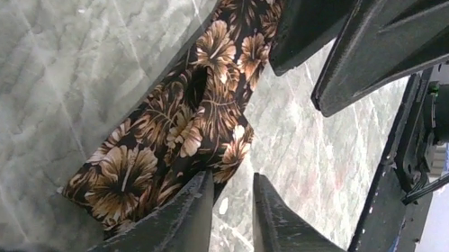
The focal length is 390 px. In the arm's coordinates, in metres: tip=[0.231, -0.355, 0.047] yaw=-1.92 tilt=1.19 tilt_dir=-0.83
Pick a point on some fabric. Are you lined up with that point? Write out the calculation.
Fabric: pixel (184, 135)
Going straight down, the gripper lands at: (175, 178)
Error right in the image ≈ -0.013 m, ignoring height (the point only appears right of the landing spot because of the viewpoint)
Error up in the image ≈ 0.018 m
Image right, in the arm's axes = (cos(yaw), sin(yaw)) = (cos(-1.92), sin(-1.92)) = (-0.342, -0.940)
Image up, in the arm's axes = (-sin(yaw), cos(yaw)) = (0.940, -0.342)
Move = error right × image right + error up × image up = -0.013 × (-0.342, -0.940) + 0.018 × (0.940, -0.342) = (0.021, 0.006) m
Target = tip + move = (0.231, -0.355) + (0.021, 0.006) = (0.252, -0.349) m
Length of the move = √(0.021² + 0.006²) = 0.022 m
Lined up (within 0.02 m)? 0.022 ≥ 0.02, so no
